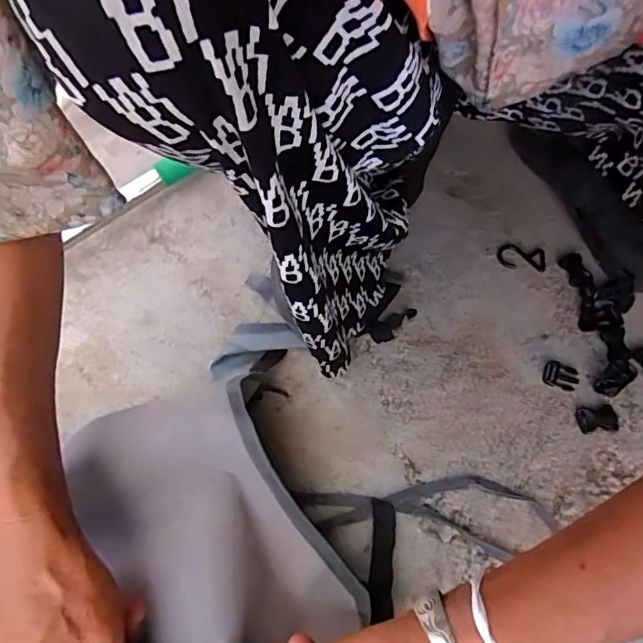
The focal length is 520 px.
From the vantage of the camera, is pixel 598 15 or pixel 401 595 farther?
pixel 401 595

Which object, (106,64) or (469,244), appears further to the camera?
(469,244)

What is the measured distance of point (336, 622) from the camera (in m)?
0.351

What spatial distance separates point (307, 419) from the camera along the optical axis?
507 millimetres

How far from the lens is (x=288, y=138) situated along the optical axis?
229mm

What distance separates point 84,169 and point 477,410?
37.9cm

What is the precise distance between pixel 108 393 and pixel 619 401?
52.5cm

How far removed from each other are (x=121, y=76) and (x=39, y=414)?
0.187 metres

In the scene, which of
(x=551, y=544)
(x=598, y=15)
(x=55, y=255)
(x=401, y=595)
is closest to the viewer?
(x=551, y=544)

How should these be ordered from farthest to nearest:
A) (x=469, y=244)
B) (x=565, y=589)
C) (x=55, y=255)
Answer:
(x=469, y=244) → (x=55, y=255) → (x=565, y=589)

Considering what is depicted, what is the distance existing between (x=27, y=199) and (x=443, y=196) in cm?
43.7

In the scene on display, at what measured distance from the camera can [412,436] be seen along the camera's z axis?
0.479m

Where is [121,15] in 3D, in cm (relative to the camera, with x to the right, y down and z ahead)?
(-5.7, -8.8, 15.8)

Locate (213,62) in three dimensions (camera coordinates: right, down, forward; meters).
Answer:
(-0.034, -0.082, 0.171)

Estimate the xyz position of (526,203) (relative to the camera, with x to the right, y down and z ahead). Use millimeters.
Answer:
(237, -135, 588)

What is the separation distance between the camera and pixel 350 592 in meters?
0.361

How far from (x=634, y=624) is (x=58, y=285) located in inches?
13.43

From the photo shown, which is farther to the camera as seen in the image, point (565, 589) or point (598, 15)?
point (598, 15)

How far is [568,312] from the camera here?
1.732 ft

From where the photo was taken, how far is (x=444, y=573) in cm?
43.4

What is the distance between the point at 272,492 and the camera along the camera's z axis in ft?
1.230

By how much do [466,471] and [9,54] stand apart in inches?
16.82

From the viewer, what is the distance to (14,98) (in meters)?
0.218
